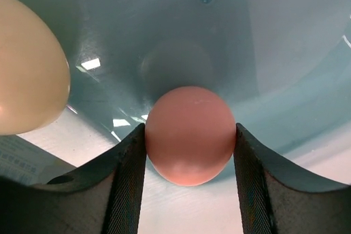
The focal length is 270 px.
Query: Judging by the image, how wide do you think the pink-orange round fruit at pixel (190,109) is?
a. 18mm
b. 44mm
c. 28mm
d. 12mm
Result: b
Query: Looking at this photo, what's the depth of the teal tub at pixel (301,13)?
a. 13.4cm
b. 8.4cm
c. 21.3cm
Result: a
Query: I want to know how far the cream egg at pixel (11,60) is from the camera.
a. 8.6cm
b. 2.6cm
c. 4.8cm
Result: a
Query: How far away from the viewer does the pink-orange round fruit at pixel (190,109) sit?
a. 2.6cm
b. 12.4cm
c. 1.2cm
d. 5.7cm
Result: b
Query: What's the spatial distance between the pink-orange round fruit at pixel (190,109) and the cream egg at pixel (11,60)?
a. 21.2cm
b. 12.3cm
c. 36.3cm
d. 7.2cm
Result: d
